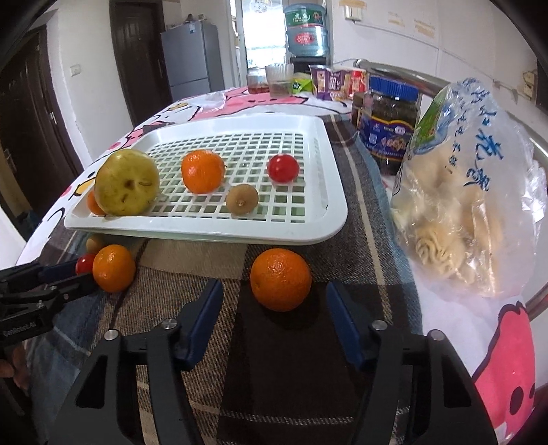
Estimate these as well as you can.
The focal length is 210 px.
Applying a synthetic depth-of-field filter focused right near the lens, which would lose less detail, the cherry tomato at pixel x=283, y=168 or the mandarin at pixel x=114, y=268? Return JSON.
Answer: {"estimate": "the mandarin"}
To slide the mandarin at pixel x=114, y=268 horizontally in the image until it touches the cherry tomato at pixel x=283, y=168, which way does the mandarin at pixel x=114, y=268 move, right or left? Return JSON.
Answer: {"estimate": "right"}
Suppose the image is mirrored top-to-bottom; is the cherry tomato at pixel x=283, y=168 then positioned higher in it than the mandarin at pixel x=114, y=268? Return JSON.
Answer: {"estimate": "no"}
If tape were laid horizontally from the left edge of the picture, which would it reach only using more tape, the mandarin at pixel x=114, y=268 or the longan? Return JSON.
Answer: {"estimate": "the longan"}
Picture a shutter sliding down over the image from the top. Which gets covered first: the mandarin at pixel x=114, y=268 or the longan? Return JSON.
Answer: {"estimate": "the longan"}
